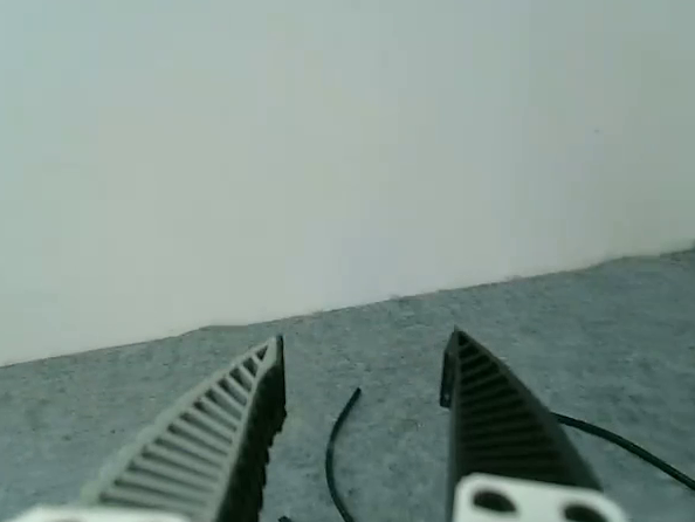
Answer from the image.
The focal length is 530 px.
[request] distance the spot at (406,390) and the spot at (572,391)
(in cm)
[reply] I get 11.4 cm.
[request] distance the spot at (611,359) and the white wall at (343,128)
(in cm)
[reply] I get 27.7 cm.
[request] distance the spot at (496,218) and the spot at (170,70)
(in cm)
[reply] I get 31.2 cm.
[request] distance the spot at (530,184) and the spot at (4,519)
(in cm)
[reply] I get 48.2 cm.
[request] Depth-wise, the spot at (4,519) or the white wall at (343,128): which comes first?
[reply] Closer: the spot at (4,519)
